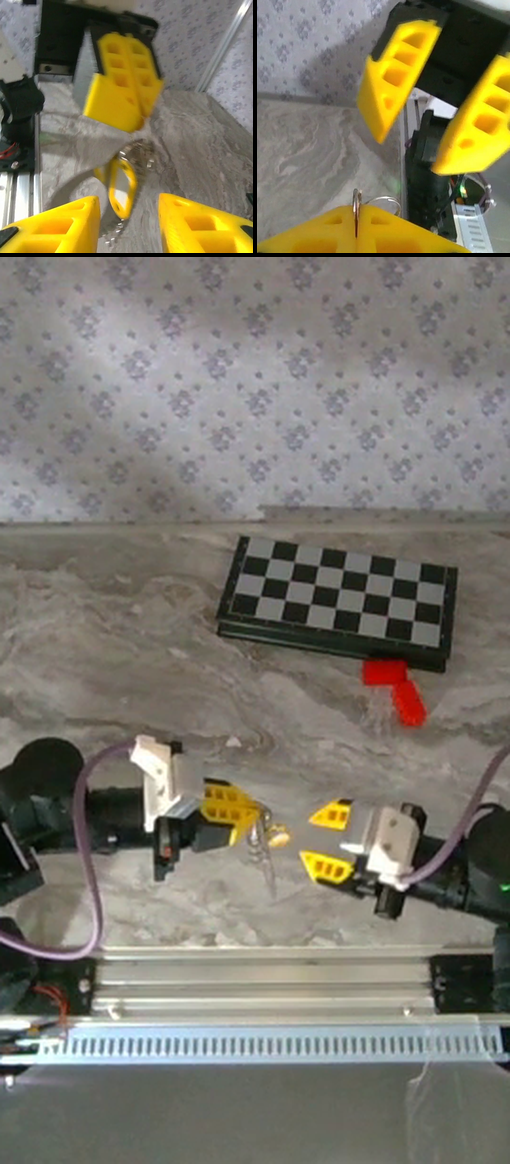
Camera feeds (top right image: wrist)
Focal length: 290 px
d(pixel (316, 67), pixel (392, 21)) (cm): 62.3
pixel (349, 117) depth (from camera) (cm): 67.6
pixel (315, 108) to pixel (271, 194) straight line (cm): 27.6
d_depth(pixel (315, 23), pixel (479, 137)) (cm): 54.0
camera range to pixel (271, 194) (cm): 46.6
